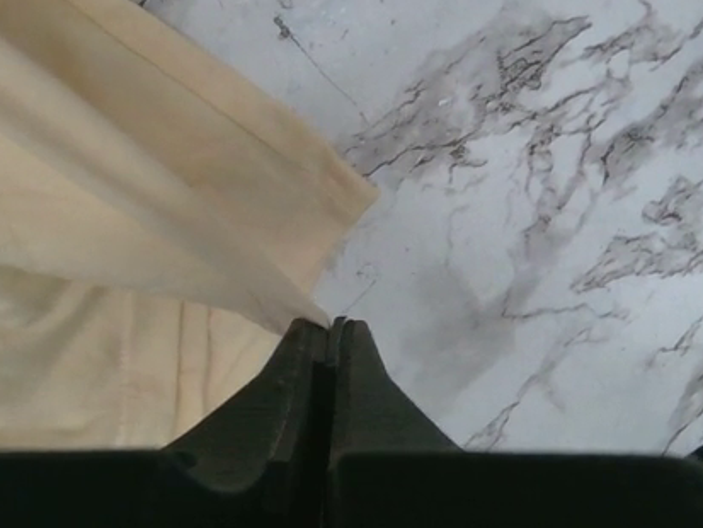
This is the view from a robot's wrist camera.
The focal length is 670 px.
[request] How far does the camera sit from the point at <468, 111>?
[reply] The point at <468, 111> sits about 22.8 cm away.
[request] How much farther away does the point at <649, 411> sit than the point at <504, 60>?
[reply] by 6.9 cm
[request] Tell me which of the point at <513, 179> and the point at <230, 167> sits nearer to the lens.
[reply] Pretty sure it's the point at <230, 167>.
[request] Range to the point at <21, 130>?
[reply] Looks like 17.6 cm.
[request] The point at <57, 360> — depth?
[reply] I'd say 20.0 cm.
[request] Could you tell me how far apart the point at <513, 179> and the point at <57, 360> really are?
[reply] approx 16.3 cm
